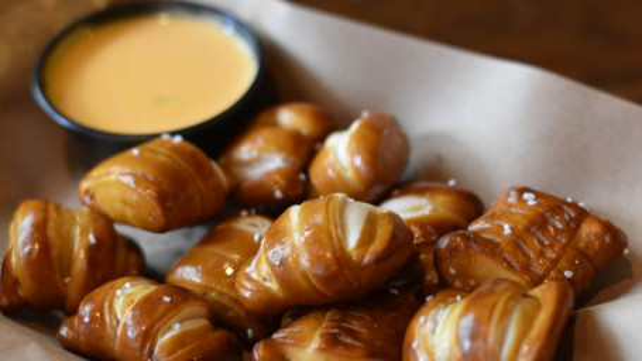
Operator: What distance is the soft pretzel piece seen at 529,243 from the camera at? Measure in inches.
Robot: It's about 10.1in away.
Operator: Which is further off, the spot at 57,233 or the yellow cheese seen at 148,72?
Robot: Probably the yellow cheese seen at 148,72.
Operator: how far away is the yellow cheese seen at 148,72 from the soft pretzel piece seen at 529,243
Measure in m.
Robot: Around 0.140m.
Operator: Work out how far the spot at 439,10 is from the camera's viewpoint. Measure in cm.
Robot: 44.3cm from the camera.
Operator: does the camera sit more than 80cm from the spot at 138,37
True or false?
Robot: false
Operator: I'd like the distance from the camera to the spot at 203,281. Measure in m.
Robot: About 0.271m.
